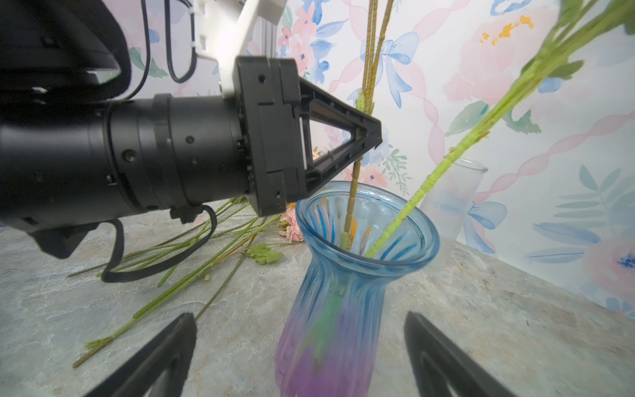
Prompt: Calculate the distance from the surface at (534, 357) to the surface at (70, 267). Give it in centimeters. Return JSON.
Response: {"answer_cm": 71.8}

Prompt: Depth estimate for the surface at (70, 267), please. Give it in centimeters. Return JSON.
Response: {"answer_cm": 35.8}

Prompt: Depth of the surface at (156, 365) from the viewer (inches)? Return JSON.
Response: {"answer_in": 2.7}

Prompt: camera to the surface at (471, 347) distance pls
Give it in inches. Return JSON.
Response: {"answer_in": 12.7}

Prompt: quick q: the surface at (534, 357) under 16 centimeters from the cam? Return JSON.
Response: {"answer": false}

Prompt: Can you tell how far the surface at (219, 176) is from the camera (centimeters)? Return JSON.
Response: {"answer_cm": 11.5}

